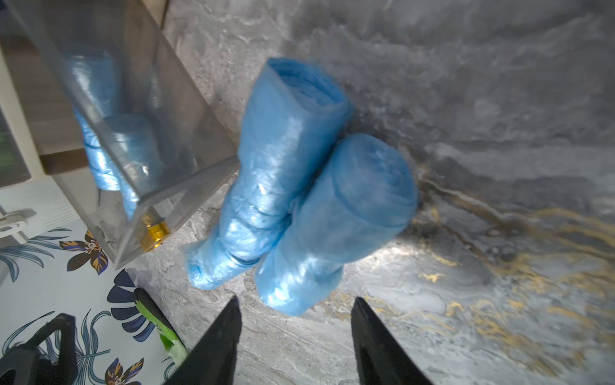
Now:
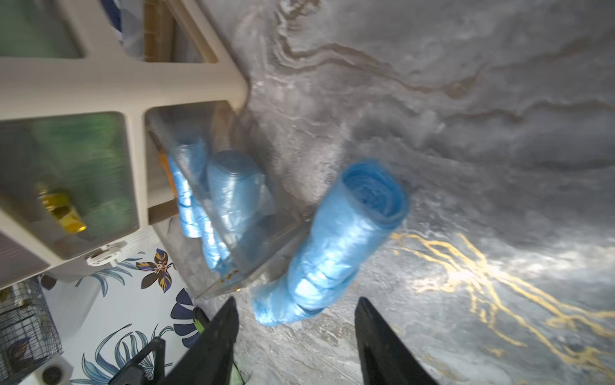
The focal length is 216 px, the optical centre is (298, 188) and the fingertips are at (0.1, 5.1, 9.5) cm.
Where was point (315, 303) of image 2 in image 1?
[249, 249]
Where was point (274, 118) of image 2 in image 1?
[202, 24]
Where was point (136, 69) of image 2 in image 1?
out of view
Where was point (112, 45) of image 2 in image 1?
out of view
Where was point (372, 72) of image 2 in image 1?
out of view
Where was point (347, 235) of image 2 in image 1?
[276, 139]
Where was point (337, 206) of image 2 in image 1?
[261, 97]
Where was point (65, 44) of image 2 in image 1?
out of view
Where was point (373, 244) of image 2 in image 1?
[305, 148]
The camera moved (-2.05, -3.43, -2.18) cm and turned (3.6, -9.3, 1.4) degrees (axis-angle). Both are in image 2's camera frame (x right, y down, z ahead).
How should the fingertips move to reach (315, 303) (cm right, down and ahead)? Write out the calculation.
Same point in image 1: (249, 249)
Lens distortion: small, but non-square pixels can throw off triangulation
Depth ≈ 14.5 cm
Right of the camera ≈ 1.1 cm
Down from the camera ≈ 7.2 cm
Offset = (right, down, depth) − fingertips = (1.1, 7.2, 14.5) − (0.1, 5.1, 9.5) = (1.0, 2.1, 5.0) cm
Between the fingers? no
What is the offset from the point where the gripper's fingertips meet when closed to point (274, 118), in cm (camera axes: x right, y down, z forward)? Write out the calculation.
Same point in image 1: (202, 24)
Lens distortion: small
Without the rotation = (202, 24) rotated by (-3.6, 9.3, -1.4) degrees = (241, 54)
Shift in y = 54 − 118 = -64 px
Pixels from centre = 54 − 188 = -134 px
Depth = (focal length × move down − pixels from centre × move ahead) / shift = (216 × (-3.43) − (-134) × (-2.18)) / (-64) = (-740.88 − 292.12) / (-64) = -1033 / (-64) = 16.1 cm
Right of the camera ≈ -1.7 cm
Down from the camera ≈ -4.9 cm
Offset = (right, down, depth) − fingertips = (-1.7, -4.9, 16.1) − (0.1, 5.1, 9.5) = (-1.8, -10.0, 6.6) cm
Between the fingers? no
